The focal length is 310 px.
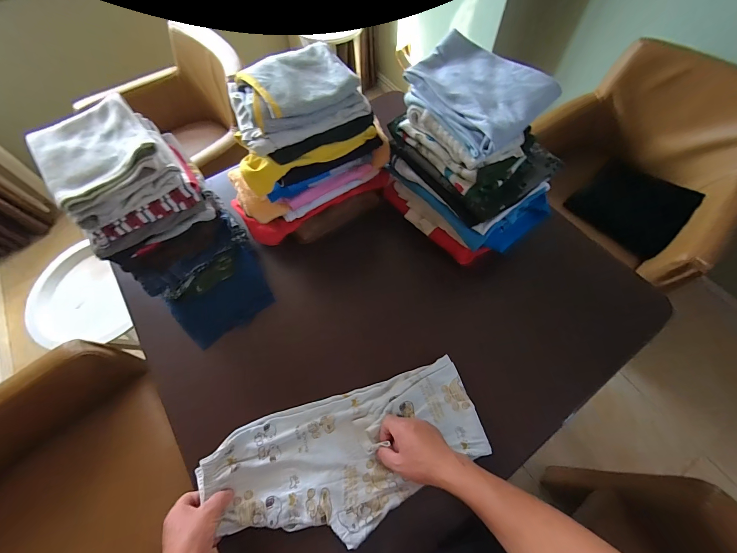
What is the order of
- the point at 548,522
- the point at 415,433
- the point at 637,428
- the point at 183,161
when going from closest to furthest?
the point at 548,522 → the point at 415,433 → the point at 183,161 → the point at 637,428

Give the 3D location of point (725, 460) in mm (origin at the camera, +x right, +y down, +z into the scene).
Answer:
(1424, 731, 1246)

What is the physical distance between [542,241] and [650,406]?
111.6 cm

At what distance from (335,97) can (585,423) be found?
151.1 cm

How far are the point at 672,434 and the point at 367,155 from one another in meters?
1.671

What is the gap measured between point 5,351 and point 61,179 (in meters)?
1.779

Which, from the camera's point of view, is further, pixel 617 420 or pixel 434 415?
pixel 617 420

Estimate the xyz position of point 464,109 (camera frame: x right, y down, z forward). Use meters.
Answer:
(0.154, -0.270, 0.504)

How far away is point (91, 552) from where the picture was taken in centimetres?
82.0

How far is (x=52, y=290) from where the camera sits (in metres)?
1.011

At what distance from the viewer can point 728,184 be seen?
1.054 metres

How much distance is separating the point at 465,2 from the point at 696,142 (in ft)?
3.640

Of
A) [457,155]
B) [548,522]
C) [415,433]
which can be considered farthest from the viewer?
[457,155]

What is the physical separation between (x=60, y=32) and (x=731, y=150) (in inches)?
129.33

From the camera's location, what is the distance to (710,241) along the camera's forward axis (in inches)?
34.37

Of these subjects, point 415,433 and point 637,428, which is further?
point 637,428

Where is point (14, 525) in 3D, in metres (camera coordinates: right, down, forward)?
(-0.892, 0.627, 0.791)

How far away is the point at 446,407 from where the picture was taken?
0.583 metres

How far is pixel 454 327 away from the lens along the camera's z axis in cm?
88.9

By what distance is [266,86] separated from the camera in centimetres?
50.8

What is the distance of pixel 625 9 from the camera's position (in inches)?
49.06

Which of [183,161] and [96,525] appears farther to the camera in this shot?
[96,525]

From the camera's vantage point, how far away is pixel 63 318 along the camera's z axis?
1001 millimetres
